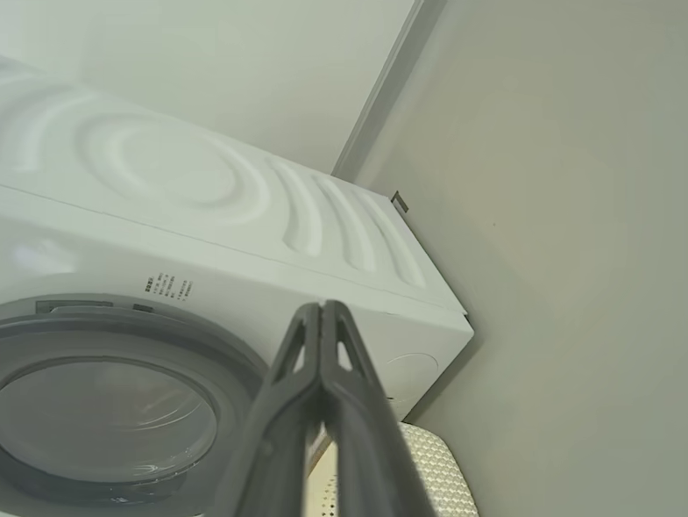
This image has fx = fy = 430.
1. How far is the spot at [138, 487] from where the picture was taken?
Somewhere near 65.9 centimetres.
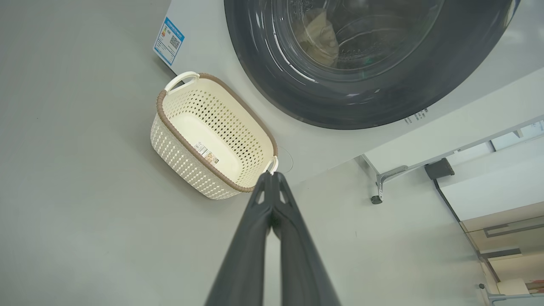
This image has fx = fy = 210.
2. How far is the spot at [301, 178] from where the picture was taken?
Somewhere near 62.9 centimetres.
